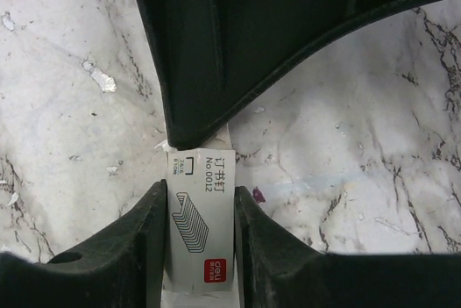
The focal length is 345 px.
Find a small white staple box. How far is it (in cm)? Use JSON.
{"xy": [200, 226], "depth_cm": 13.0}
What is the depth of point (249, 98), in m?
0.122
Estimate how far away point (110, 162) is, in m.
0.157
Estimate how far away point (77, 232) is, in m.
0.158
